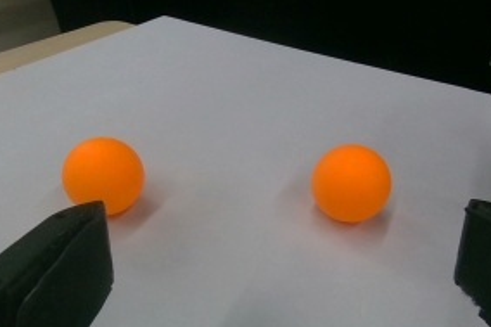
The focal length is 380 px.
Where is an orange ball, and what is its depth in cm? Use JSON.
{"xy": [102, 165], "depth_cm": 17.8}
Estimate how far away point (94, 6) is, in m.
1.184
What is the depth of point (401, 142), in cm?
26.5
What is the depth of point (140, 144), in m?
0.254
